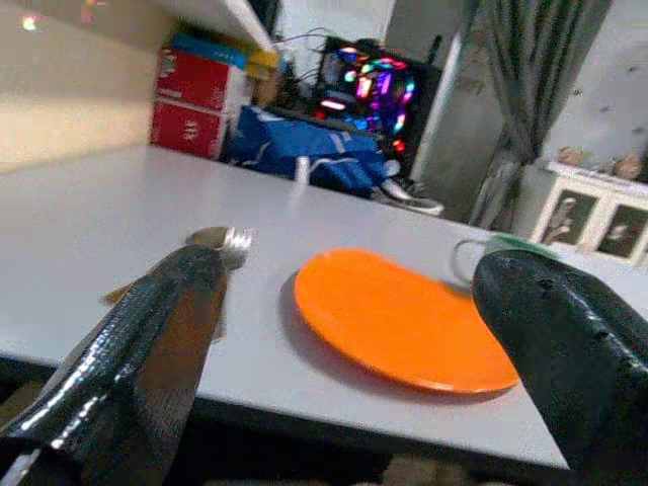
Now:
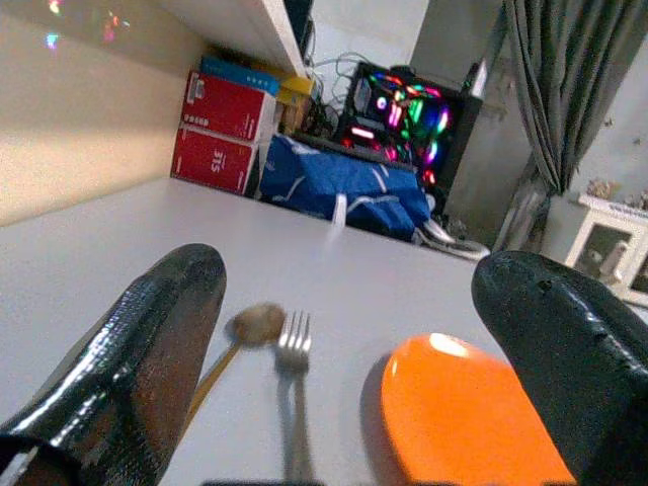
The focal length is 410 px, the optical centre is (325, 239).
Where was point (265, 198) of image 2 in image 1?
[237, 164]
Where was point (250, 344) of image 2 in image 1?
hidden
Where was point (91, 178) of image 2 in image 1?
[75, 141]
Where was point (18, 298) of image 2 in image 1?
[19, 219]
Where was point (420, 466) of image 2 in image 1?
[308, 316]
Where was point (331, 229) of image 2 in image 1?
[293, 187]
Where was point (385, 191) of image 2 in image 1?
[343, 154]
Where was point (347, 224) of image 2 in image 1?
[310, 183]
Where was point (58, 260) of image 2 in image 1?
[49, 198]
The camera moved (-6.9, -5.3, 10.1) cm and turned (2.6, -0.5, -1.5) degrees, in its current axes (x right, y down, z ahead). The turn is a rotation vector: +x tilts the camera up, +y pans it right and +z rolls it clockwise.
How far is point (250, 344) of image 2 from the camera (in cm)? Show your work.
In image 1: hidden, so can't triangulate
Estimated depth ~ 32.1 cm
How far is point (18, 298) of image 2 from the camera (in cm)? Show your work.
In image 1: (19, 219)
Lens distortion: small
With the camera's turn undone = (19, 219) rotated by (-2.6, 0.5, 1.5) degrees = (25, 230)
Disparity in y = 230 - 298 = -68 px
Pixels from centre = 230 - 239 = -9 px
Depth = (focal length * move down - pixels from centre * move ahead) / disparity = (410 * (-5.3) - (-9) * 10.1) / (-68) = (-2173 - (-90.9)) / (-68) = -2082.1 / (-68) = 30.6 cm
